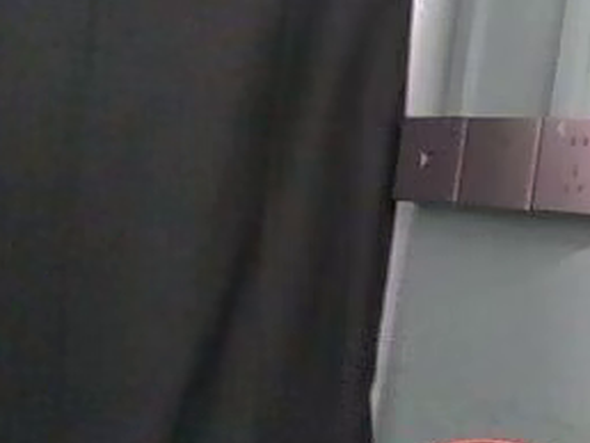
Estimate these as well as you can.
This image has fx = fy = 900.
Q1. What's the camera depth reading for point (195, 268)? Tell me briefly.
A1. I'd say 89.6 cm.

Q2. Tell me if point (588, 236) is nearer to the camera than 200 cm.
A2. yes

Q3. Could you estimate how far point (37, 197) is from the camera? Tell me briefly.
A3. Roughly 82.5 cm from the viewpoint.

